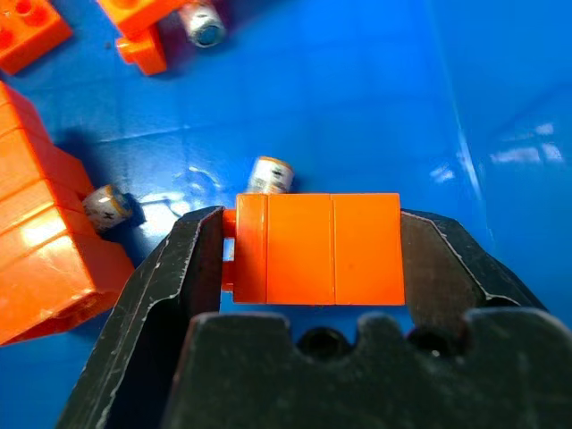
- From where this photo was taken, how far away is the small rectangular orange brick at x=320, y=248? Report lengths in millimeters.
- 96 mm
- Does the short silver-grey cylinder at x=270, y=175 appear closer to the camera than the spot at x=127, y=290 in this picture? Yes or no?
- no
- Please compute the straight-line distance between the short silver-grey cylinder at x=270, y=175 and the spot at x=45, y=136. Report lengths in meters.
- 0.081 m
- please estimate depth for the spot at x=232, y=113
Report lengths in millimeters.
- 139 mm
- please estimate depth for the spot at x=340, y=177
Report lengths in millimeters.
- 125 mm
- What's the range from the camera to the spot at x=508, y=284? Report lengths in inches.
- 2.5 in
